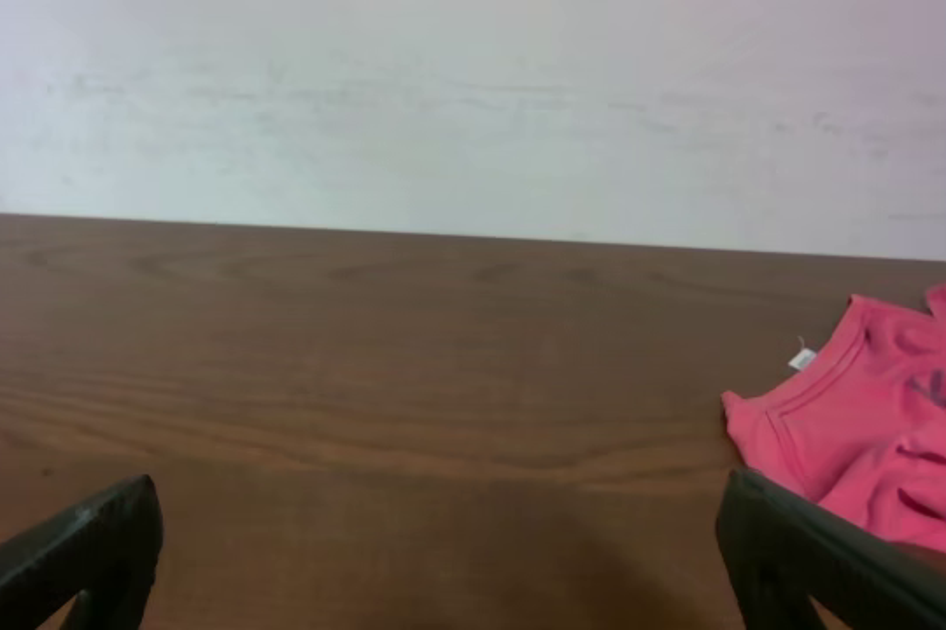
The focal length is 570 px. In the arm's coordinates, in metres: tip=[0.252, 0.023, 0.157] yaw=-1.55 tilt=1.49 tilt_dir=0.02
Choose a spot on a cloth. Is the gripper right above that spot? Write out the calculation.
Cloth: pixel (866, 466)
Going straight down, the gripper lands: below the picture
Gap right in the picture ~ 0.216 m
Gap up in the picture ~ 0.147 m
Picture right, in the arm's axes = (cos(yaw), sin(yaw)) = (cos(-1.55), sin(-1.55)) = (0.021, -1.000)
Picture up, in the arm's axes = (-sin(yaw), cos(yaw)) = (1.000, 0.021)
Move = gap right * picture right + gap up * picture up = 0.216 * (0.021, -1.000) + 0.147 * (1.000, 0.021) = (0.152, -0.213) m
Target = tip + move = (0.252, 0.023) + (0.152, -0.213) = (0.404, -0.190) m
Length of the move = sqrt(0.152**2 + (-0.213)**2) = 0.262 m
Lined up (within 0.02 m)? 0.262 >= 0.02, so no
